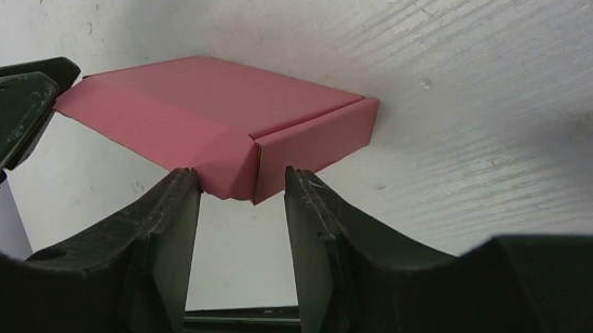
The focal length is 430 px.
Are my finger tips less than 3 centimeters off from the paper box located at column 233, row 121? Answer in JSON.
=> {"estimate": true}
